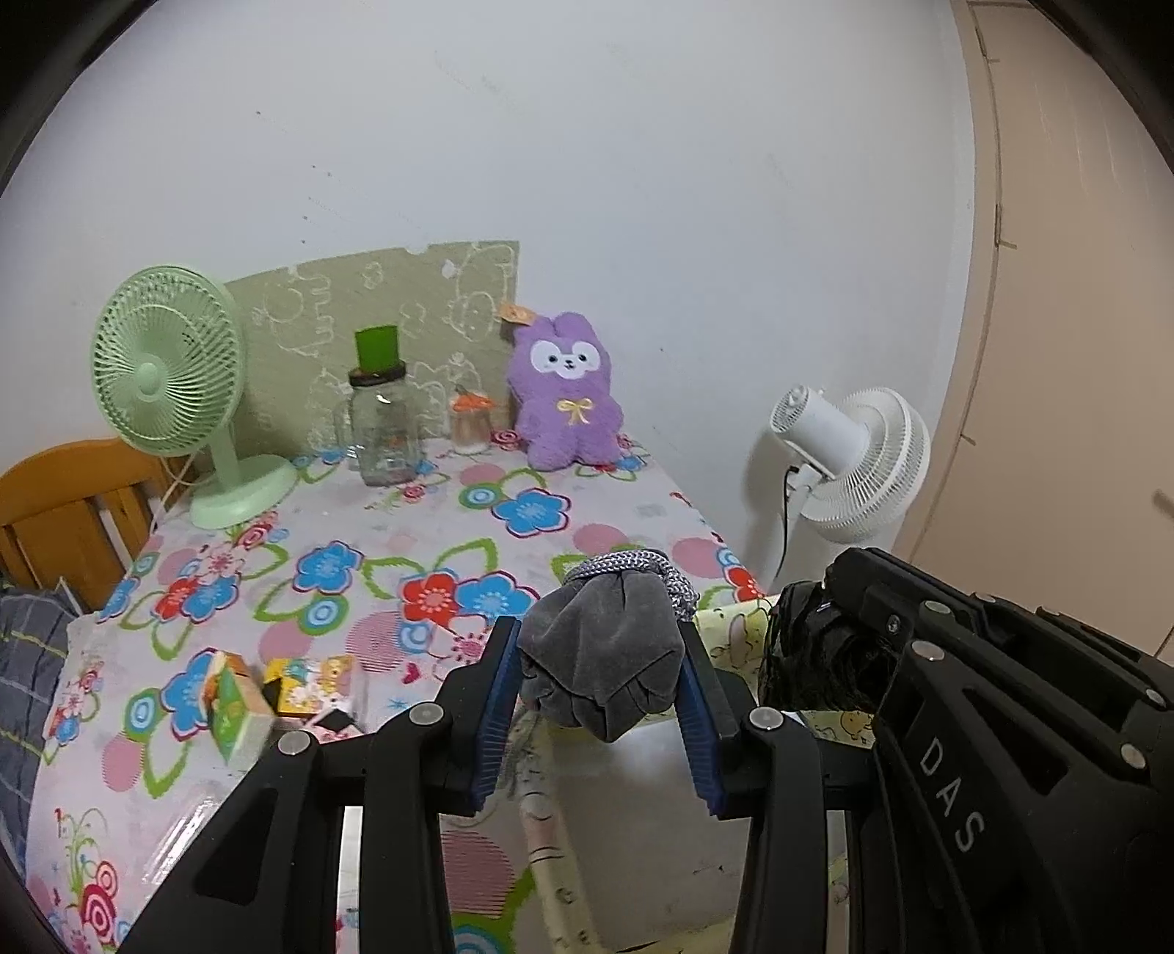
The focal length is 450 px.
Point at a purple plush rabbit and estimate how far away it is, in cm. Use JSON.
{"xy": [560, 369], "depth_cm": 53.5}
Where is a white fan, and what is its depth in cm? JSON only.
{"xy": [866, 448], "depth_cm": 62.7}
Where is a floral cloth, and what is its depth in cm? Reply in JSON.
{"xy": [401, 577], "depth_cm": 36.9}
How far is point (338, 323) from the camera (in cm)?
50.4
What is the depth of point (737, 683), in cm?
8.9
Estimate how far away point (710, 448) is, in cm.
78.9
